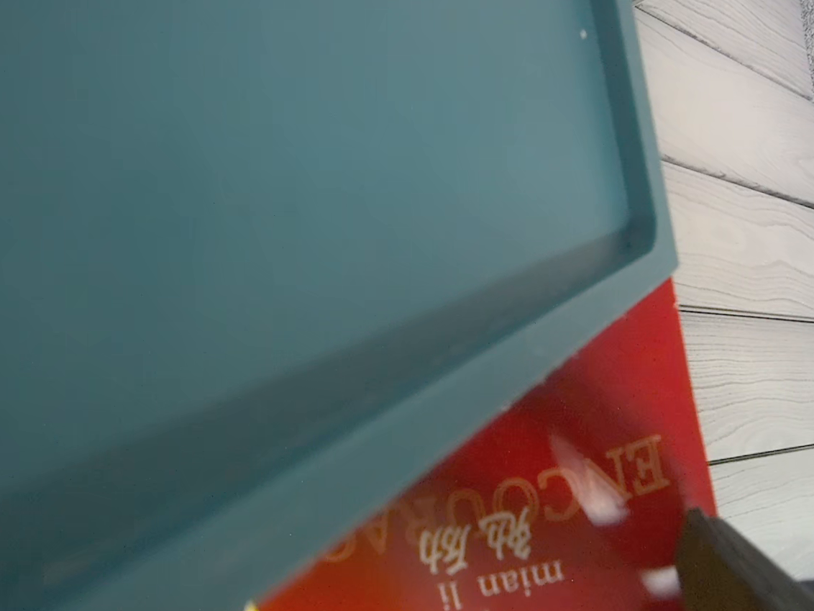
gap fingertips the postcards at (528, 512) = 0.6 inches
